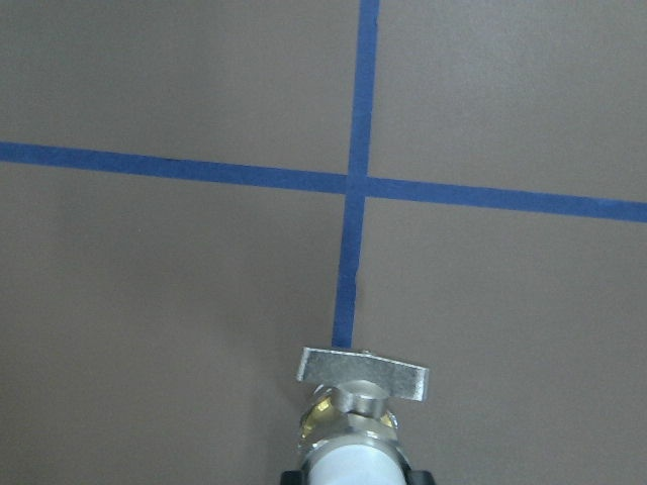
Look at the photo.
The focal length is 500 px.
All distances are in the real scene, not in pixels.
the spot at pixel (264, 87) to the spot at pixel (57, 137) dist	11 centimetres
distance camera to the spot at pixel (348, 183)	25 centimetres
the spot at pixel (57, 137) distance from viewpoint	25 centimetres
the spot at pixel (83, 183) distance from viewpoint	25 centimetres
